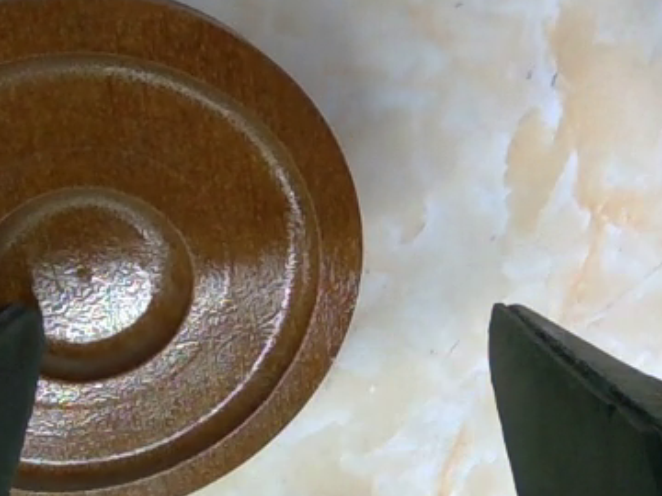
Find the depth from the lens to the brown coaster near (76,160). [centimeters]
~13.7 centimeters
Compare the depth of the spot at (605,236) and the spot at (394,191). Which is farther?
the spot at (605,236)
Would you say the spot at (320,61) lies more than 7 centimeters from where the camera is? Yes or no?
yes
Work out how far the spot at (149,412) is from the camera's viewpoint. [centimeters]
~16.0 centimeters
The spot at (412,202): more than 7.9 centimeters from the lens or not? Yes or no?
yes
